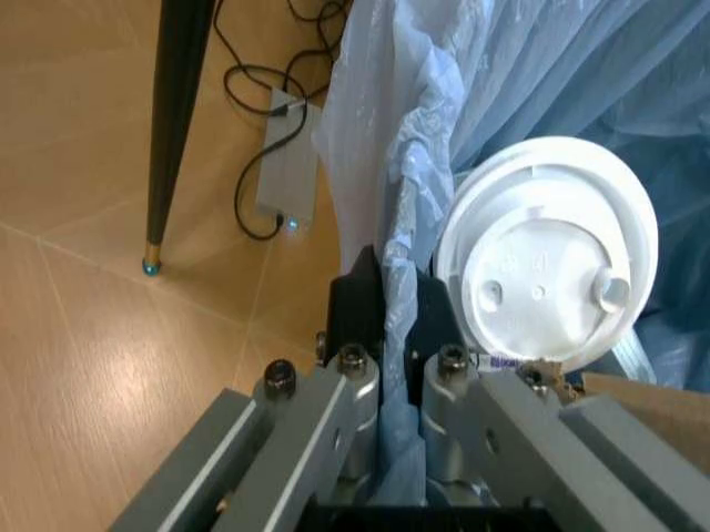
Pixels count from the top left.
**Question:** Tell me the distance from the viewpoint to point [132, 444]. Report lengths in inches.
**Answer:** 24.0 in.

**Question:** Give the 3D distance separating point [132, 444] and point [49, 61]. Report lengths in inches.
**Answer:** 23.6 in.

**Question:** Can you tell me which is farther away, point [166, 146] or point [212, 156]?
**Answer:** Point [212, 156].

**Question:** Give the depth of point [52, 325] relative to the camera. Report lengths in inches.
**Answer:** 23.9 in.

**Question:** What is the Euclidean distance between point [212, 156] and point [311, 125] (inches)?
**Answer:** 9.8 in.

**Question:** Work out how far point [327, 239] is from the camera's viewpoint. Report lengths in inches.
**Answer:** 33.9 in.

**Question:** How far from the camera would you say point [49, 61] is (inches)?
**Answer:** 28.1 in.

